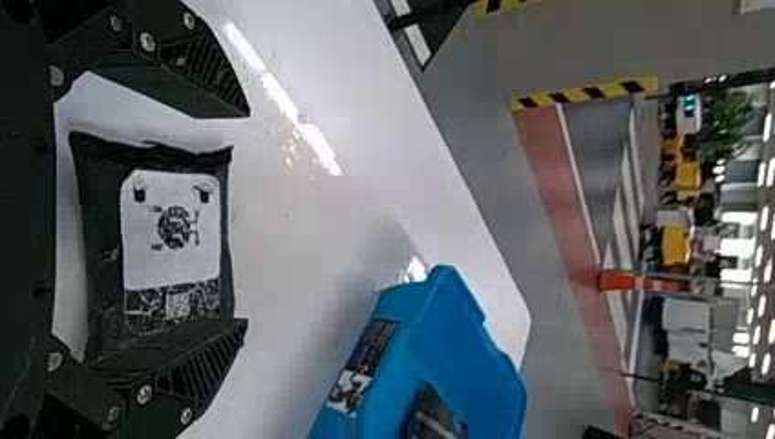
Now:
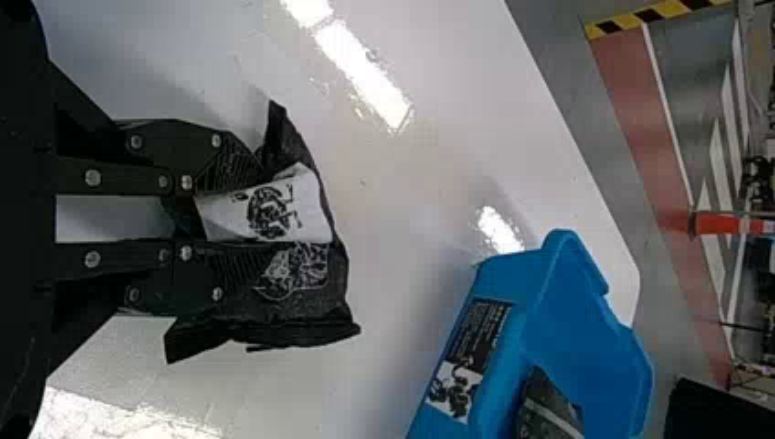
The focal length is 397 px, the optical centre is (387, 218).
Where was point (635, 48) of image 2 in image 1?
[549, 123]
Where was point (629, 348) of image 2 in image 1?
[508, 372]
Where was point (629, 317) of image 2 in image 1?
[520, 352]
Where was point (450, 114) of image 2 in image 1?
[364, 168]
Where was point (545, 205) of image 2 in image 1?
[443, 248]
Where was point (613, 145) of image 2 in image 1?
[531, 204]
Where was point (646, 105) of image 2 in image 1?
[559, 172]
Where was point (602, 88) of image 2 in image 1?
[522, 154]
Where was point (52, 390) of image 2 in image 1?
hidden
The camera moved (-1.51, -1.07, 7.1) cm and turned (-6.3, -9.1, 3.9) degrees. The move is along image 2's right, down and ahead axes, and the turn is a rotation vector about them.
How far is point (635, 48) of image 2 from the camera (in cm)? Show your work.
Match in image 1: (549, 123)
Lens distortion: small
Without the rotation = (549, 123) rotated by (6.3, 9.1, -3.9) degrees = (627, 50)
Shift in x = 627 - 635 = -8 px, too small to triangulate
Depth ~ 268.0 cm
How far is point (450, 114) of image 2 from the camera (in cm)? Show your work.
Match in image 1: (364, 168)
Lens distortion: small
Without the rotation = (364, 168) rotated by (6.3, 9.1, -3.9) degrees = (422, 122)
Shift in x = 422 - 450 = -28 px
Pixels from centre = 422 - 387 = 35 px
Depth = (focal length * move right - pixels from centre * move ahead) / shift = (397 * (-1.51) - 35 * 7.1) / (-28) = (-599.47 - 248.5) / (-28) = -847.97 / (-28) = 30.3 cm
